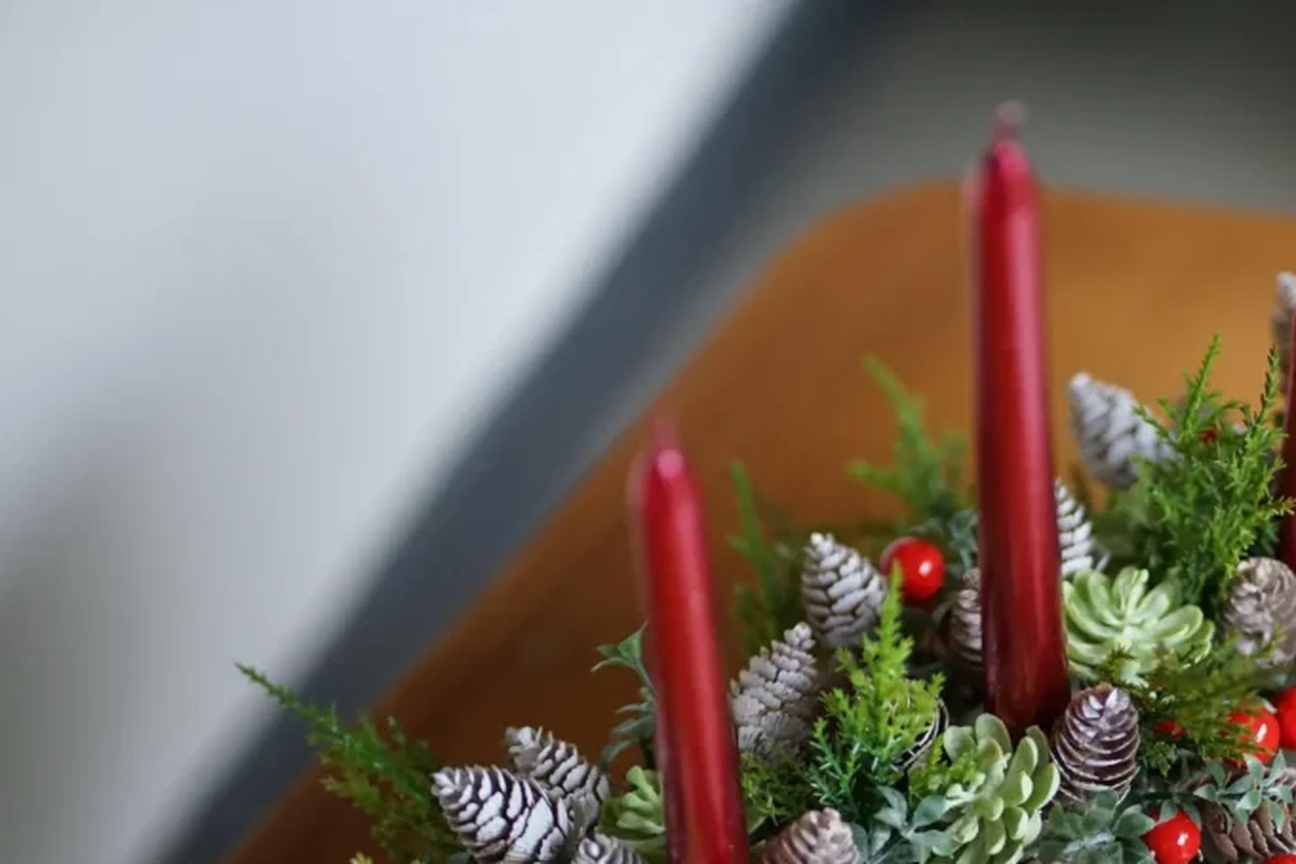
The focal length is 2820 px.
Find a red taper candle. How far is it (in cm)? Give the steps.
Position in the image: (1013, 442)
Edges: (1000, 109), (1030, 724)
Apparent size = sqrt((1030 - 1000)^2 + (724 - 109)^2) = 616 px
Physical size ≈ 15.2 cm
Distance = focal length * physical size / apparent size = 2820 * 15.2 / 616 = 69.6 cm
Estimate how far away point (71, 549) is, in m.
0.998
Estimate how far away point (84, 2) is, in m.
0.906
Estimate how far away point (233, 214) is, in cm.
103.5
